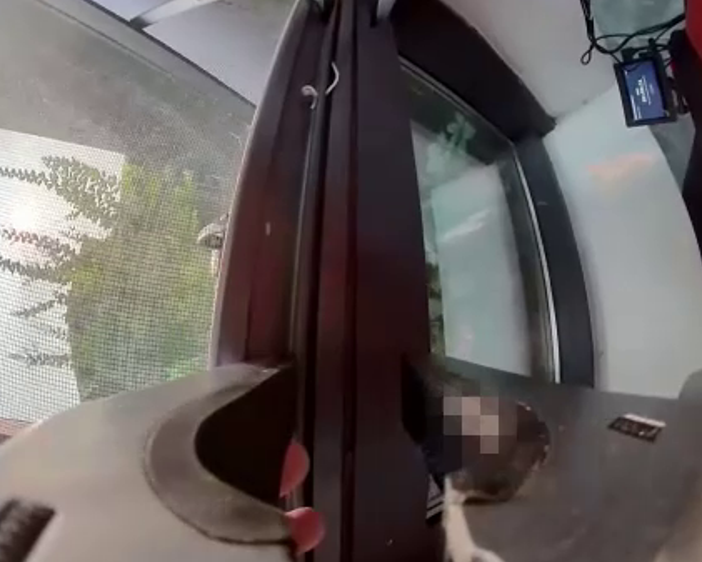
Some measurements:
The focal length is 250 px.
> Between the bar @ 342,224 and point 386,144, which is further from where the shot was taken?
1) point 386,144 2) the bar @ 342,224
1)
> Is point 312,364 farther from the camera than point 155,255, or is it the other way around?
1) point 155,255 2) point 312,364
1)
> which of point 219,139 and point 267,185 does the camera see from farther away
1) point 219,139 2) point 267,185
1)
